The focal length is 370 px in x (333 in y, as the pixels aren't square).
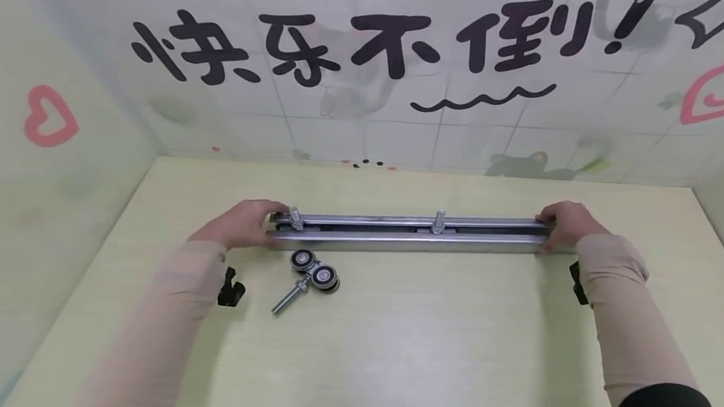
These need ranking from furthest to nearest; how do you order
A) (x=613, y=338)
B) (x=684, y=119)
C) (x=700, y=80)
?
(x=684, y=119) → (x=700, y=80) → (x=613, y=338)

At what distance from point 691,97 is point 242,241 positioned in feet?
2.128

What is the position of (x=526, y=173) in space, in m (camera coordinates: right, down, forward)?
(0.305, -0.062, 0.656)

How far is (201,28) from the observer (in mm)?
463

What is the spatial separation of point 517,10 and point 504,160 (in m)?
0.298

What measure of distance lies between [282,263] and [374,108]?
29.7 cm

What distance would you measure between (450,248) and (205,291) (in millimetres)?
341

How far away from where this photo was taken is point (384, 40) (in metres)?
0.443

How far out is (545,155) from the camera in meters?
0.606

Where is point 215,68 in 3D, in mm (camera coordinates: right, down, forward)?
(-194, -200, 516)

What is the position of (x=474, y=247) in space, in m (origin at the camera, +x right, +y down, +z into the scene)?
(0.179, 0.078, 0.575)

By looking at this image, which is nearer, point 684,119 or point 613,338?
point 613,338

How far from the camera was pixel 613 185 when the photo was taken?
0.632 metres

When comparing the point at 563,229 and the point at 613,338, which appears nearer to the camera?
the point at 613,338

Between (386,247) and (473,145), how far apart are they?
0.773 feet

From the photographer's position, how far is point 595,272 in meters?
0.387

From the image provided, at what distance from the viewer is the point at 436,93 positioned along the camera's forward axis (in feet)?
1.670

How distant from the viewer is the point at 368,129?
1.955 feet

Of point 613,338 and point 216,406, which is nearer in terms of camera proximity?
point 613,338

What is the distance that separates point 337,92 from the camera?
533 mm

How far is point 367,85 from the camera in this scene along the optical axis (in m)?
0.513

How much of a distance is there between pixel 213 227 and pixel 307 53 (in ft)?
0.873

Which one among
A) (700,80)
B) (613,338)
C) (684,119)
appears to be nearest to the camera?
(613,338)
